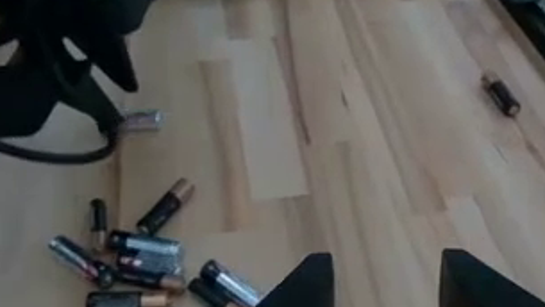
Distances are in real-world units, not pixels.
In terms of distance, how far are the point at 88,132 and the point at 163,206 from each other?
0.112 metres

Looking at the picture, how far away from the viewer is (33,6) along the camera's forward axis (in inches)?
14.17

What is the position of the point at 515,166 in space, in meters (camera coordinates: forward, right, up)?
(0.436, 0.188, -0.010)

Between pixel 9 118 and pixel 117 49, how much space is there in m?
0.114

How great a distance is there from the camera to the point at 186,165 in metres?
0.446

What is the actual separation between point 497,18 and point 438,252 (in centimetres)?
31.3

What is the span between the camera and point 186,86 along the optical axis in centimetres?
51.4

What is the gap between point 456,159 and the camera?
0.442m

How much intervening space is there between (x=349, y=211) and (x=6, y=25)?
0.822ft

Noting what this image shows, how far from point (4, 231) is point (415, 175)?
29.1cm

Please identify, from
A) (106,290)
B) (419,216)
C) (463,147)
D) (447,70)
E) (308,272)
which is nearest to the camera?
(308,272)

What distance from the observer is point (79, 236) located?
1.307ft

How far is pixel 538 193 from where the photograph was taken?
0.416 metres

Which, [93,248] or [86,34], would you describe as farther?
[86,34]

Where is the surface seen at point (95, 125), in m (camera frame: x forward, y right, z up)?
(0.479, -0.140, 0.022)

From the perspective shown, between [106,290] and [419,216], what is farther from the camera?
[419,216]

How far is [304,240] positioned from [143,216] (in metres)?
0.109

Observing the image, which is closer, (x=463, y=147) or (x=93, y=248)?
(x=93, y=248)

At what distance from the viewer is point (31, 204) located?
1.380 feet

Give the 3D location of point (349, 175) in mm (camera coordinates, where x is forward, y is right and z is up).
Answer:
(434, 58, -17)

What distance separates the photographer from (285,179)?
1.419 feet

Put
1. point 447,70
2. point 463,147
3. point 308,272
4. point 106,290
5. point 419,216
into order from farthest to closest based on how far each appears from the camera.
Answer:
1. point 447,70
2. point 463,147
3. point 419,216
4. point 106,290
5. point 308,272

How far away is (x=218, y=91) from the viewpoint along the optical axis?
19.97 inches
